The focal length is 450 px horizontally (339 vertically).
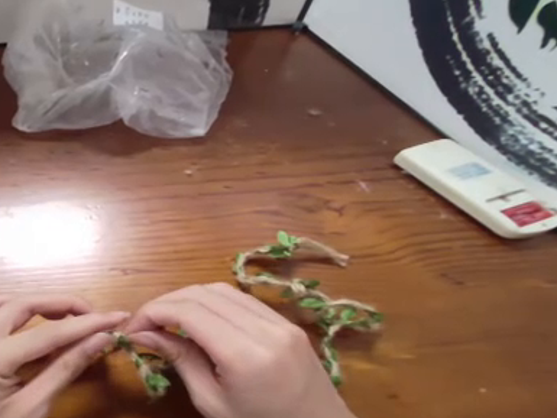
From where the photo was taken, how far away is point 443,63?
51.2 cm

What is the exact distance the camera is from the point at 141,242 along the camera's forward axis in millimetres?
339

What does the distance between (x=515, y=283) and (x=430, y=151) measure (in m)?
0.153

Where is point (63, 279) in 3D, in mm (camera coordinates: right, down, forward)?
(-143, 67, 295)

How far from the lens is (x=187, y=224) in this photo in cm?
36.4

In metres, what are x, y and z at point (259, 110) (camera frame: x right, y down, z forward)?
(-0.021, -0.133, 0.501)

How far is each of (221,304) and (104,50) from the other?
322 millimetres

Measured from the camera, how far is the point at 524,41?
1.509 feet

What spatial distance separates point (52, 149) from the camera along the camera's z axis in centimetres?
38.1

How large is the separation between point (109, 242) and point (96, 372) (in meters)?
0.123

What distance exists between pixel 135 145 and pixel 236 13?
313 millimetres

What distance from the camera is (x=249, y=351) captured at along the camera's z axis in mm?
210

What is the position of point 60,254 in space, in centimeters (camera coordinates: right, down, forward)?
(-15.1, 4.5, 30.7)

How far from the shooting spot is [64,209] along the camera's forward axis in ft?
1.097

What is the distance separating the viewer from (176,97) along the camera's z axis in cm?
42.2

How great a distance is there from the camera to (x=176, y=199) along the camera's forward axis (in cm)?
38.0
